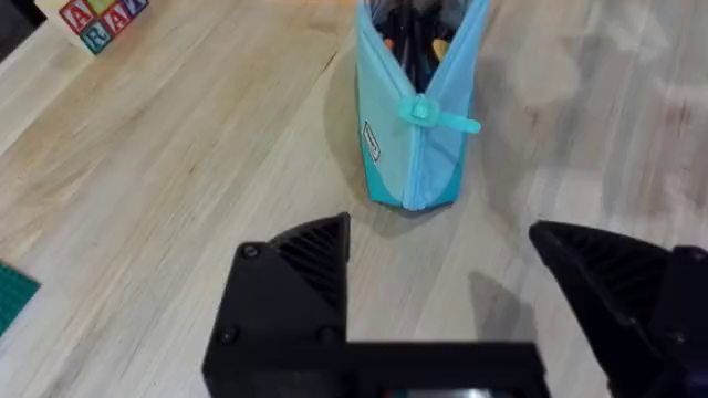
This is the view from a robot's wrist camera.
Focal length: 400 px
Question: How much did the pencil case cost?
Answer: Can't tell from the photo.

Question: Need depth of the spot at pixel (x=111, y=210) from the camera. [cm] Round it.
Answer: Approximately 36 cm

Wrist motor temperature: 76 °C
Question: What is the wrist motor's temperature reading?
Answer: The wrist motor temperature reads 76 °C.

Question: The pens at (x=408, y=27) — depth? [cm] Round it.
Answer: Approximately 40 cm

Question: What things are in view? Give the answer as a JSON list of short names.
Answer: ["blue pencil case", "pens", "letter blocks", "green board", "wooden table", "black gripper"]

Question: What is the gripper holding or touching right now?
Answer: The gripper doesn't appear to be holding or touching anything.

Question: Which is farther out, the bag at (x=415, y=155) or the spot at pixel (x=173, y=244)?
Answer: The spot at pixel (x=173, y=244)

